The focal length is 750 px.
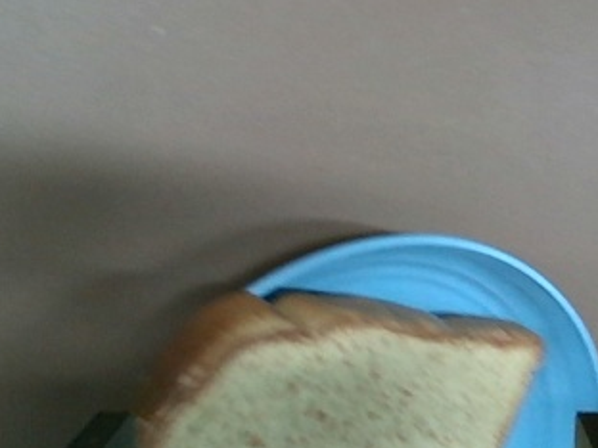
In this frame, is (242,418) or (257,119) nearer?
(242,418)

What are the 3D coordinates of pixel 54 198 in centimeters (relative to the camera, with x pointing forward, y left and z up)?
(22.8, 7.0, 0.8)

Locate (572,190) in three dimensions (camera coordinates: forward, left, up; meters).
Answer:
(0.292, -0.112, 0.013)

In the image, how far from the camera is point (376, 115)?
25.6cm

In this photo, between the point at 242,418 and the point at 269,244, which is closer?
the point at 242,418

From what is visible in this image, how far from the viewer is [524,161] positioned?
0.281 meters

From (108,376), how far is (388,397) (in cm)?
8.7

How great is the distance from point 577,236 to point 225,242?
0.148 m

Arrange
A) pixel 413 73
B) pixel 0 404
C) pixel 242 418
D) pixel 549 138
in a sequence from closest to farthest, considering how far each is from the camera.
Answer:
1. pixel 242 418
2. pixel 0 404
3. pixel 413 73
4. pixel 549 138

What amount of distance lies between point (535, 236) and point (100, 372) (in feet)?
0.547

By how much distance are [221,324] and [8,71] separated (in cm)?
9.2

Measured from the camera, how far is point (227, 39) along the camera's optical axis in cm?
23.3

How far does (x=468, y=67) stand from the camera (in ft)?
0.866

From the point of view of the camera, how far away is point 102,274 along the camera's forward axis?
23.8cm

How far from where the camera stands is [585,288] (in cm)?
30.6

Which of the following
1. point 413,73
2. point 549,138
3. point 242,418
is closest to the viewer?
point 242,418

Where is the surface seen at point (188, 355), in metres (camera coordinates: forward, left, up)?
(0.208, 0.028, -0.034)

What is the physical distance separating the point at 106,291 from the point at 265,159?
6.3 centimetres

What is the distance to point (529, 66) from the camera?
0.273 metres

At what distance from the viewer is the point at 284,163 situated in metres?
0.249

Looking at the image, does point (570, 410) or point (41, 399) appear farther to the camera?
point (570, 410)

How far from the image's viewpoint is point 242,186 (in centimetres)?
24.6

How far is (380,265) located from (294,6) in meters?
0.090
